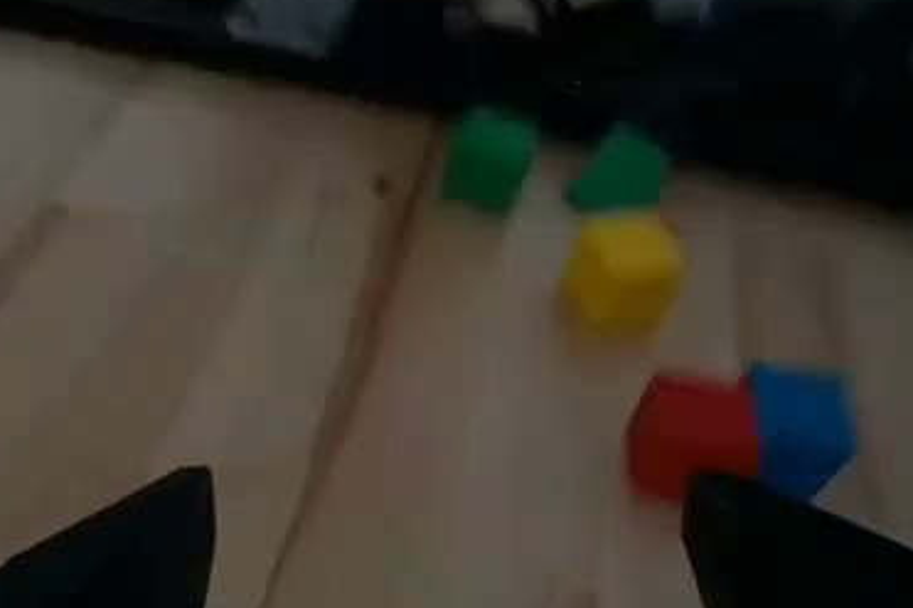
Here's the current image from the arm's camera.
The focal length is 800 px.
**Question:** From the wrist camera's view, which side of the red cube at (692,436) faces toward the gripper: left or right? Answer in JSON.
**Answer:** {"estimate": "left"}

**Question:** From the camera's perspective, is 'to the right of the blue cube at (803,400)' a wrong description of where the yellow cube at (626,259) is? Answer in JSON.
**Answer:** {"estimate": "yes"}

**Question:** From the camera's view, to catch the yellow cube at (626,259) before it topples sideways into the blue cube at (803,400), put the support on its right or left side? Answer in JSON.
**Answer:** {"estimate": "right"}

